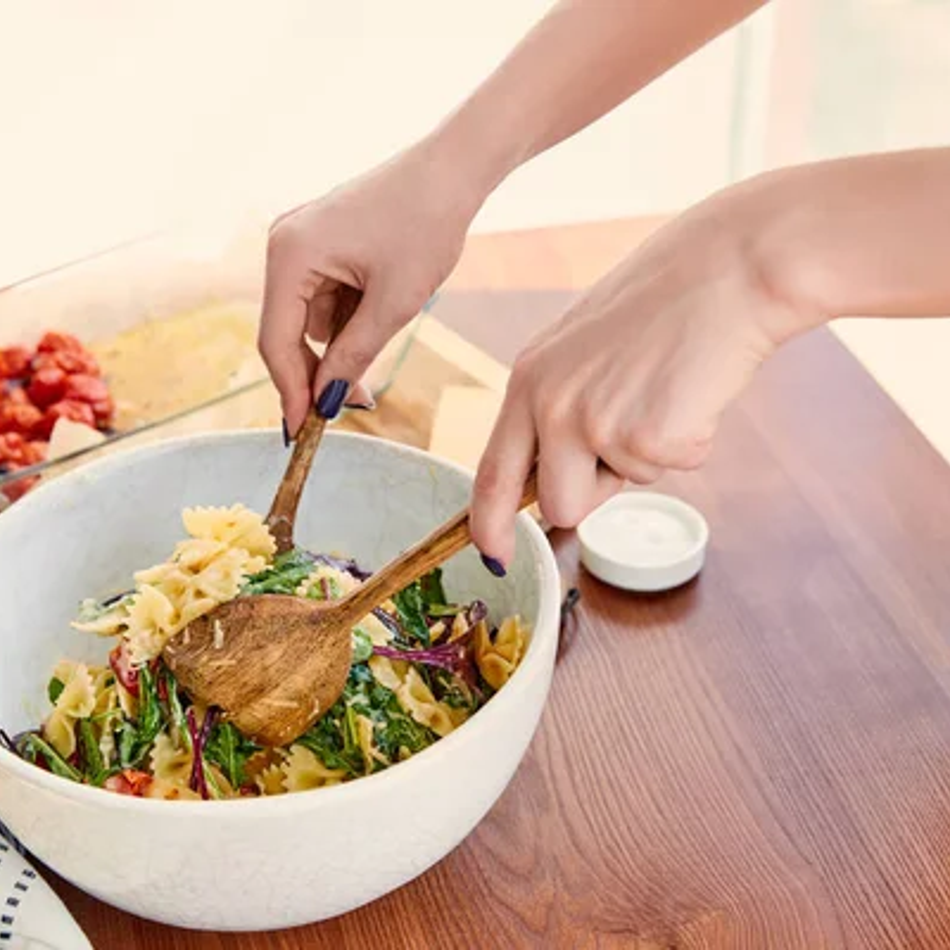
How far does the camera sit from the white ceramic bowl at (255, 832), in centimeters? Digits only. -> 96.8
